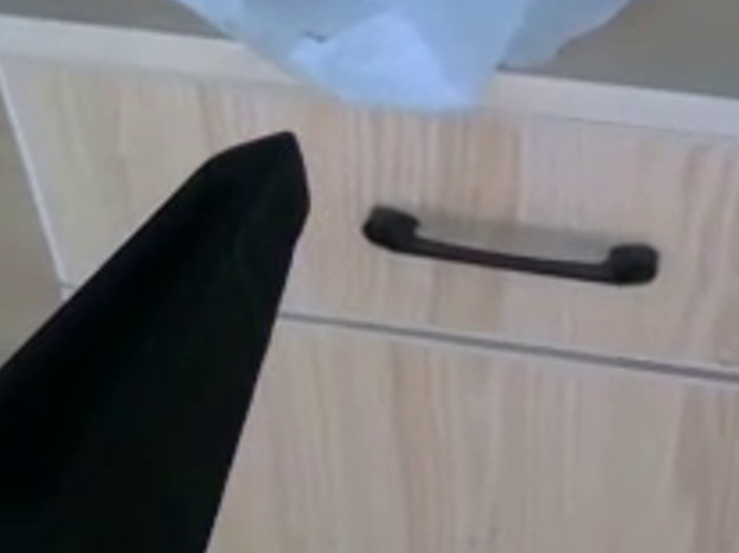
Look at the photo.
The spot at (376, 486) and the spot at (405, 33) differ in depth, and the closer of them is the spot at (405, 33).
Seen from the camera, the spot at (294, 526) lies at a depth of 26.9 inches.
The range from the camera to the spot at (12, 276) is 52.9 inches.
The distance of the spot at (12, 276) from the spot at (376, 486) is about 31.3 inches.
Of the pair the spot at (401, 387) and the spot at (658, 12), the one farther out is the spot at (401, 387).
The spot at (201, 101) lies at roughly 20.1 inches from the camera.
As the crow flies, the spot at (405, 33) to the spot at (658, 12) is 5.2 inches.
